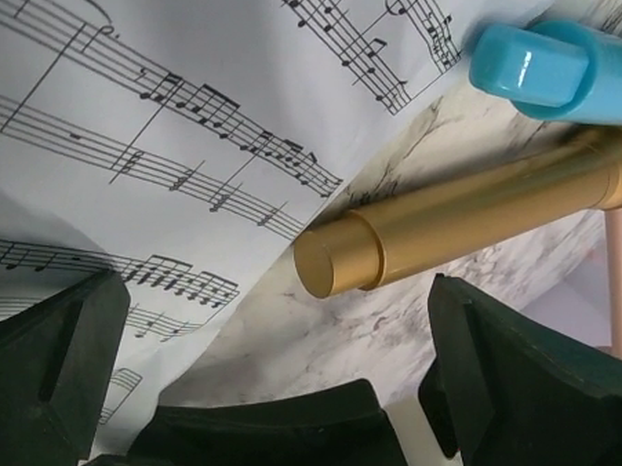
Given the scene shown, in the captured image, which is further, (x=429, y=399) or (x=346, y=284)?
(x=429, y=399)

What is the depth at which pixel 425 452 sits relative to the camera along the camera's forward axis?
0.238m

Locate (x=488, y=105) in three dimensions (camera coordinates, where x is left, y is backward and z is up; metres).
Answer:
(-0.068, -0.207, 0.049)

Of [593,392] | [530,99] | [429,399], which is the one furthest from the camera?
[429,399]

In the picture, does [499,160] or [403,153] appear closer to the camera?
[403,153]

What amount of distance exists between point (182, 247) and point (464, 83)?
0.108 meters

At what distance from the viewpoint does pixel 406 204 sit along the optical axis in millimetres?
207

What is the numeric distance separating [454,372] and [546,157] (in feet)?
0.556

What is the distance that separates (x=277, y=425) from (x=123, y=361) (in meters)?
0.076

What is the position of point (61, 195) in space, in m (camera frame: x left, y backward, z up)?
(0.054, -0.114, 0.008)

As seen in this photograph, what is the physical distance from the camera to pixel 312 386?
0.429 metres

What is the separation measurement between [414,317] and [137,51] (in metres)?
0.390

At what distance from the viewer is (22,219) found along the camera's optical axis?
11.4cm

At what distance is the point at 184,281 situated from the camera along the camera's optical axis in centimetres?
17.6

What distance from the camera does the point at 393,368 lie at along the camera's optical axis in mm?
618

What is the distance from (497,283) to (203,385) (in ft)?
1.283

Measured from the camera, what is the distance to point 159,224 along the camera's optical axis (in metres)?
0.143

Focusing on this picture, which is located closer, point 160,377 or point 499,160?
point 160,377

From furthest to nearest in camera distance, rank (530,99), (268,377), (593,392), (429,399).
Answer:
(268,377)
(429,399)
(530,99)
(593,392)

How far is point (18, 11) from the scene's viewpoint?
0.260 feet

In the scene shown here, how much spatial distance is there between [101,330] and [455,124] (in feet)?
0.470

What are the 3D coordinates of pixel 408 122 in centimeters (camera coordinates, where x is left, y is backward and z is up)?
(-3.3, -18.0, 3.7)

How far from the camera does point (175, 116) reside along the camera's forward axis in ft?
0.380
